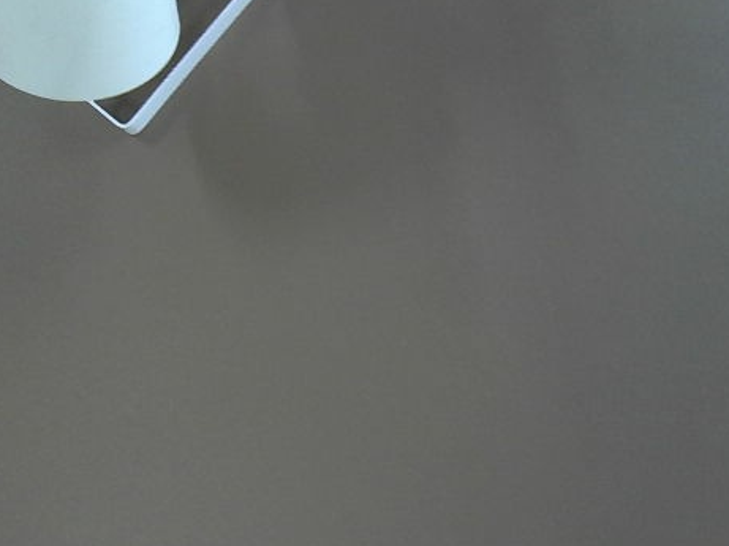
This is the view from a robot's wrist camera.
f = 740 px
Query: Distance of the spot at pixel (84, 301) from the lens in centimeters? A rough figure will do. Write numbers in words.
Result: thirty-six centimetres
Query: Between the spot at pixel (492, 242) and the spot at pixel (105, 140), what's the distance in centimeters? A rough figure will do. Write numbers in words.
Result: twenty centimetres
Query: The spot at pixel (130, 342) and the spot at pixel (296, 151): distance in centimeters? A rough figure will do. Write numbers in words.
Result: thirteen centimetres
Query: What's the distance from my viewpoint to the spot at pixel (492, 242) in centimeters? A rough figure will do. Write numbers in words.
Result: thirty-six centimetres
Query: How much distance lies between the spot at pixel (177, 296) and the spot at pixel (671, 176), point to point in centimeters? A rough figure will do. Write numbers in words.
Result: twenty-five centimetres
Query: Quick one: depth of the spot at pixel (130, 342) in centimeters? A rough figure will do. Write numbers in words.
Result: thirty-six centimetres
